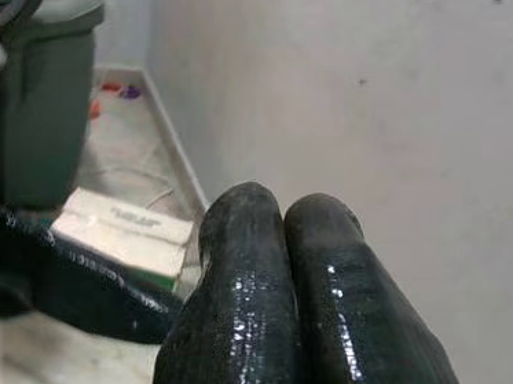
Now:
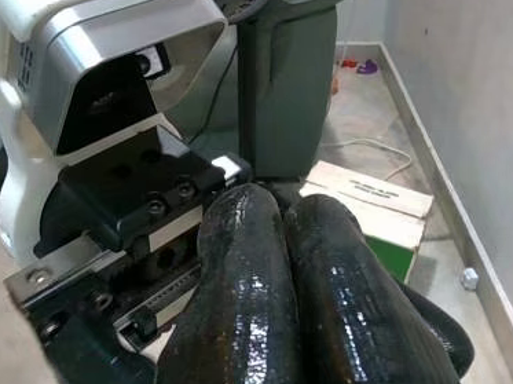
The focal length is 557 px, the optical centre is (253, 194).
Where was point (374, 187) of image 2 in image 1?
[136, 215]
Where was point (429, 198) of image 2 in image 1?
[190, 225]
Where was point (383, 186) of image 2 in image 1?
[144, 214]
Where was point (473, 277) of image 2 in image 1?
hidden
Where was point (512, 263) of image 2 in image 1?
hidden
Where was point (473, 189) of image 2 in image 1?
hidden
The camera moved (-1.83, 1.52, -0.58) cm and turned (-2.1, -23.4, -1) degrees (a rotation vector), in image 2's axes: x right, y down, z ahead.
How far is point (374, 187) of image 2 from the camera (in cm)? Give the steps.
In image 1: (136, 215)
Lens distortion: small
Without the rotation = (136, 215) rotated by (2.1, 23.4, 1) degrees = (367, 194)
Shift in x = 367 − 374 = -7 px, too small to triangulate
Depth by eye ≈ 118.2 cm
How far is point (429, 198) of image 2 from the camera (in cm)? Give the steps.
In image 1: (190, 225)
Lens distortion: small
Without the rotation = (190, 225) rotated by (2.1, 23.4, 1) degrees = (422, 206)
Shift in y = 206 − 198 = 8 px, too small to triangulate
Depth by eye ≈ 115.7 cm
